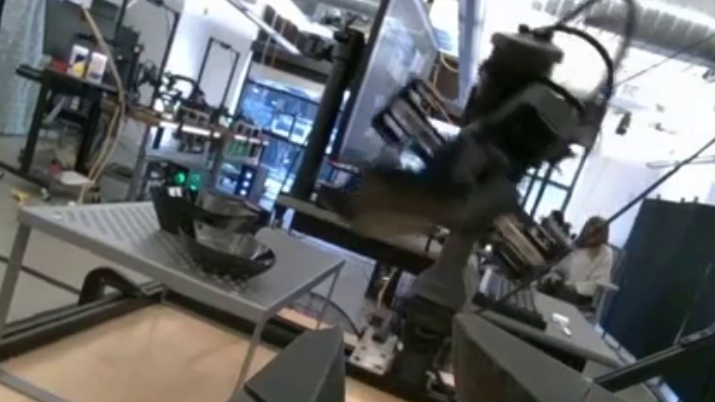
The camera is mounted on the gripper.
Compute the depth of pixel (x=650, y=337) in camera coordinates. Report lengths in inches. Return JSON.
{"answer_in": 166.9}
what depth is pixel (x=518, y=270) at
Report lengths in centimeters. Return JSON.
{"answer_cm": 45.7}
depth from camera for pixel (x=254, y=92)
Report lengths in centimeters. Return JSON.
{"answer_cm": 496.2}
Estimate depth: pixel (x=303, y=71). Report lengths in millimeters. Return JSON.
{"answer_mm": 5023}
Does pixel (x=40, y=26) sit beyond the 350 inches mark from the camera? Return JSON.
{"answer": false}
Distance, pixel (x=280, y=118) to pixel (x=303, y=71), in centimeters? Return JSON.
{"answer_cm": 46.3}
